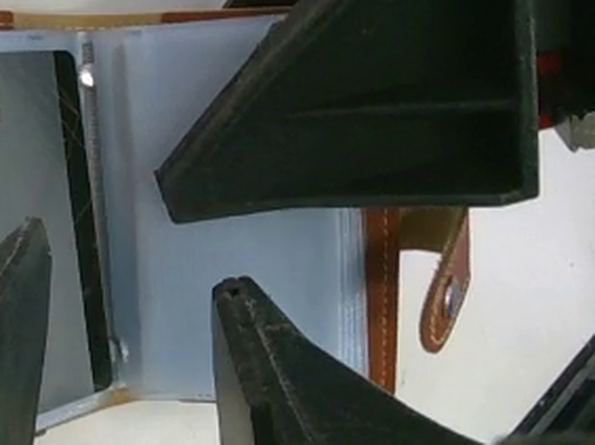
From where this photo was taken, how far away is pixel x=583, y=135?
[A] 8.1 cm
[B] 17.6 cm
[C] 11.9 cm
B

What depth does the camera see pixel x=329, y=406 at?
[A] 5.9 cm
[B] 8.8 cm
B

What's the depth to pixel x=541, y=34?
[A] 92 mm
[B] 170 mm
B

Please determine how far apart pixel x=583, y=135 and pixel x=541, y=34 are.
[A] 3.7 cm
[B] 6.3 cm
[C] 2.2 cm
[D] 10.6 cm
C

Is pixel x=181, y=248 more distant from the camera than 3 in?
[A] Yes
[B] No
A

